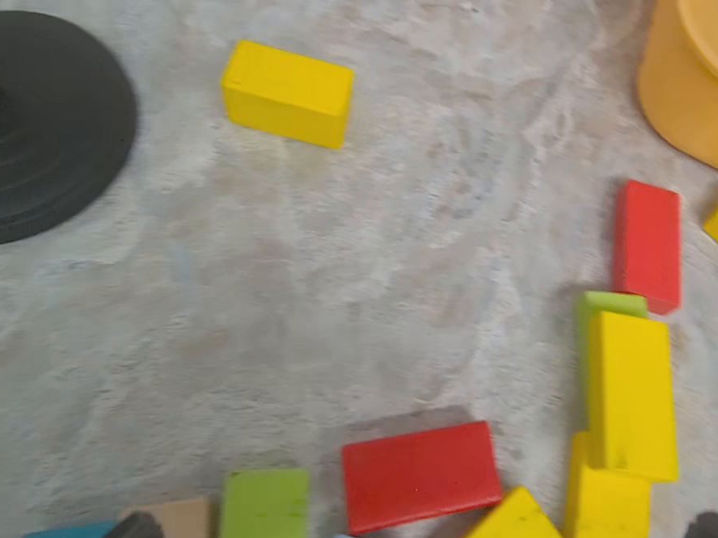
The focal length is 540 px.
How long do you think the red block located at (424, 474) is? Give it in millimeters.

I'd say 55 millimeters.

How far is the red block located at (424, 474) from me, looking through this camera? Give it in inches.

The red block located at (424, 474) sits about 7.8 inches away.

